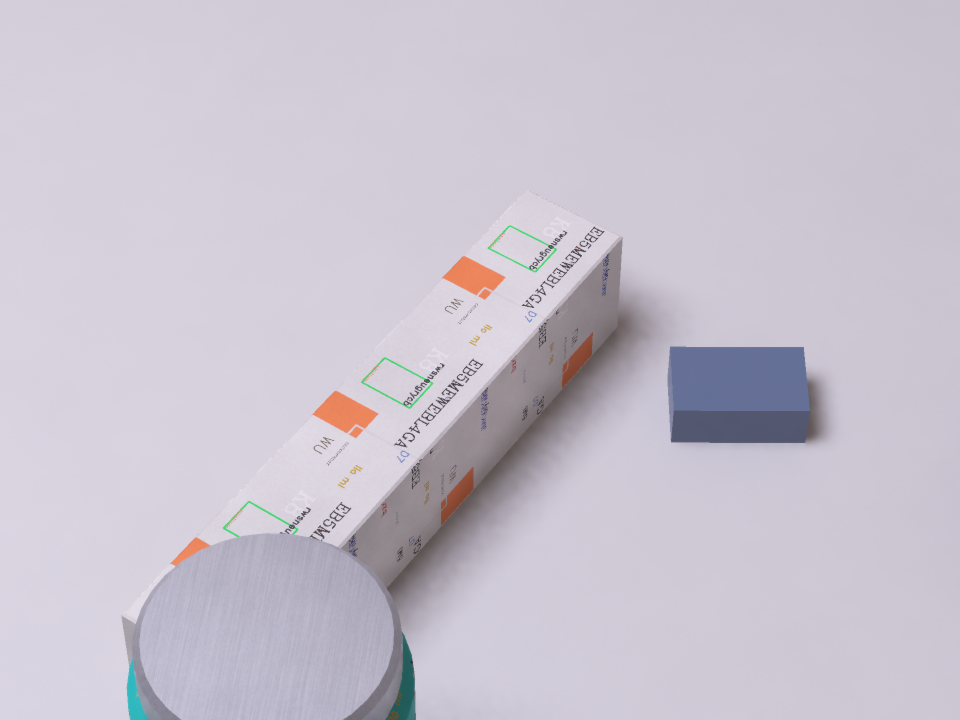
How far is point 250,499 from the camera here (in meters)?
0.82

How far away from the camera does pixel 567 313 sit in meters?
0.88

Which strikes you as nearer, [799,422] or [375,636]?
[375,636]

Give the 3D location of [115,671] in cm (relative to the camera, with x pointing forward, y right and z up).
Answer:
(83.2, -10.7, -9.2)

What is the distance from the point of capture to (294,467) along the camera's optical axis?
2.710 ft

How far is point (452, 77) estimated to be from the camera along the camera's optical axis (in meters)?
1.00

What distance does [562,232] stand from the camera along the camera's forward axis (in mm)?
888

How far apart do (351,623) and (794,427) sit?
0.734ft

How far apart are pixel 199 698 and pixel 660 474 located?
23.1 cm

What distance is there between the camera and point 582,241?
886mm

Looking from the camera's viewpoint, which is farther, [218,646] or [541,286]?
[541,286]

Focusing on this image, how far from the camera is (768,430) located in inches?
34.85

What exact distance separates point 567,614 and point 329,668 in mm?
160

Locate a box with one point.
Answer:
(436, 396)

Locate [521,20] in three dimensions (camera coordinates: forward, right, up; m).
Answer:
(1.018, 0.015, 0.122)

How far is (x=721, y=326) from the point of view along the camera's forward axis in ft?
3.02

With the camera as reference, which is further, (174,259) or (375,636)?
(174,259)

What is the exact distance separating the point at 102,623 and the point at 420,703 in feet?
0.33
